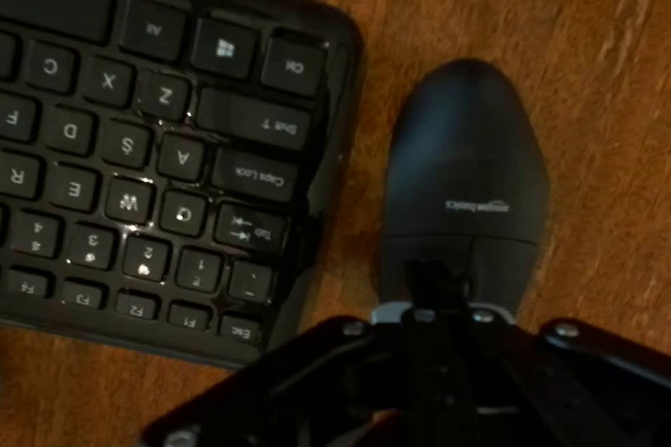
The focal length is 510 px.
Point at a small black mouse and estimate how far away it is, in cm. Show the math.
Pixel: (465, 195)
Endpoints: (387, 176), (548, 190)
Size in the image = √((548 - 387)² + (190 - 176)²) = 162 px
Physical size ≈ 5.8 cm
Distance = focal length · physical size / size in the image = 510 · 5.8 / 162 = 18.3 cm
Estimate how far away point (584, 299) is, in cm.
21.8
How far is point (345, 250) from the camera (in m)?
0.208
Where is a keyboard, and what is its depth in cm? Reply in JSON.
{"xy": [117, 123], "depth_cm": 17.1}
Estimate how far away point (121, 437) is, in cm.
22.2
